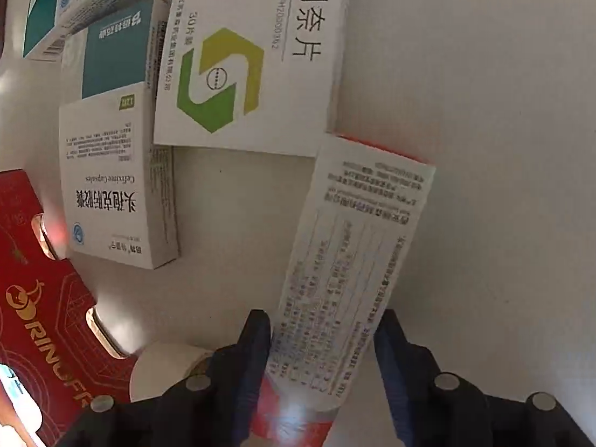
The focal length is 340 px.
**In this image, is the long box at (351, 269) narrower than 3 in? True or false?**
True

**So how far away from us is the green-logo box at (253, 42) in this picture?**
Approximately 4.1 in

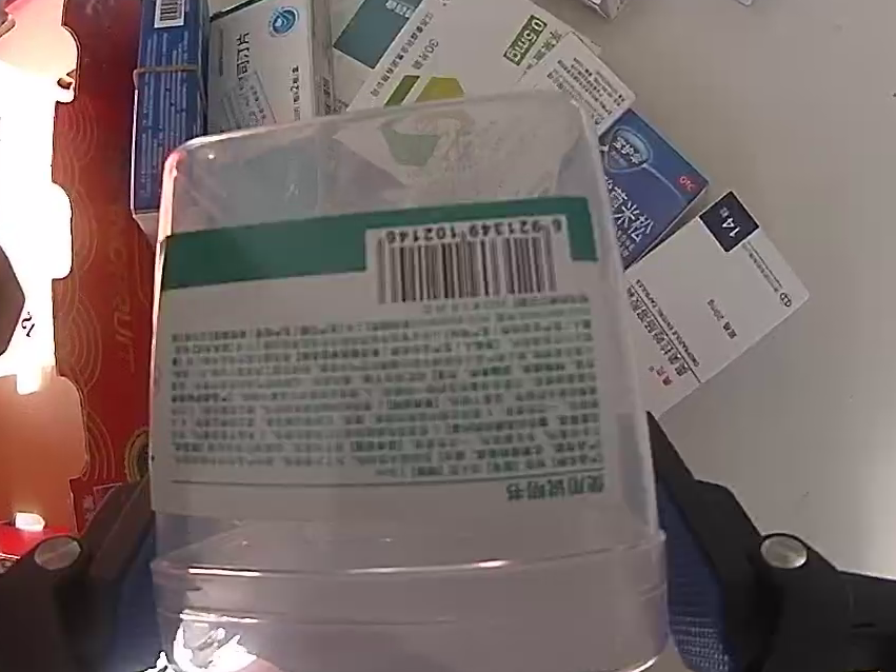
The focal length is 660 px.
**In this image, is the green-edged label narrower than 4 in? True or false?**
True

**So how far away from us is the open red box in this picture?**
Approximately 11.4 in

